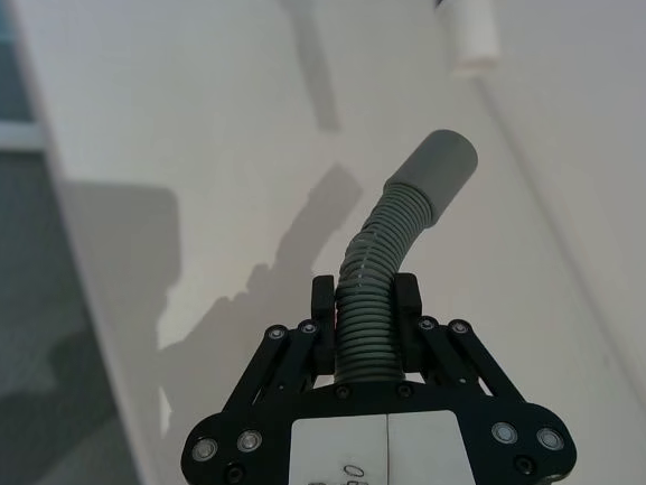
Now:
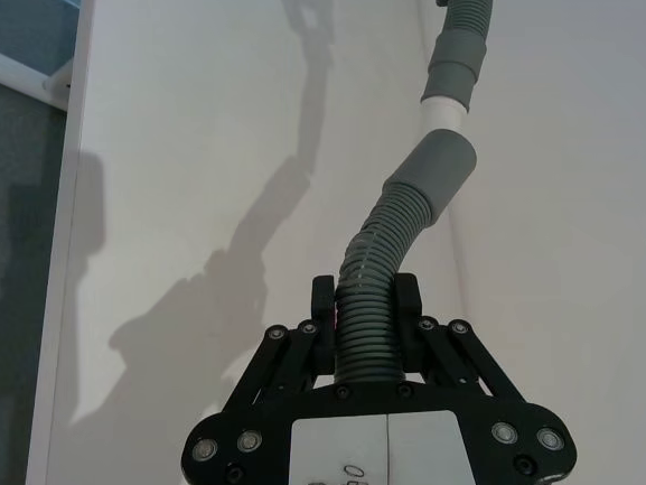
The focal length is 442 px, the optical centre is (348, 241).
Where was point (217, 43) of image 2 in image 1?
[163, 30]
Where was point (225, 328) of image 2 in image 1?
hidden
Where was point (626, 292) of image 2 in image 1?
out of view
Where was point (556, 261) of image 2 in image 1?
[620, 122]
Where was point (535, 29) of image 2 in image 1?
out of view
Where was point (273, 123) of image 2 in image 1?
[259, 95]
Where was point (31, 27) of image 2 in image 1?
[6, 89]
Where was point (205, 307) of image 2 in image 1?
[262, 323]
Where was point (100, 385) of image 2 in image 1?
hidden
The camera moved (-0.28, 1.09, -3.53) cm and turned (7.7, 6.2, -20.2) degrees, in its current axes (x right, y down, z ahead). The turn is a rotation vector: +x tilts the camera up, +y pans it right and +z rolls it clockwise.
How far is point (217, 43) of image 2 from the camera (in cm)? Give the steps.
In image 1: (163, 30)
Lens distortion: small
Without the rotation = (163, 30) rotated by (-7.7, -6.2, 20.2) degrees = (193, 34)
Disparity in x = 193 - 217 = -24 px
Pixels from centre = 193 - 348 = -155 px
Depth = (focal length * move right - pixels from centre * move ahead) / disparity = (442 * (-0.28) - (-155) * (-3.53)) / (-24) = (-123.76 - 547.15) / (-24) = -670.91 / (-24) = 28.0 cm
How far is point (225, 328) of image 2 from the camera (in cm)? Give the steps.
In image 1: hidden, so can't triangulate
Depth by eye ~ 24.3 cm
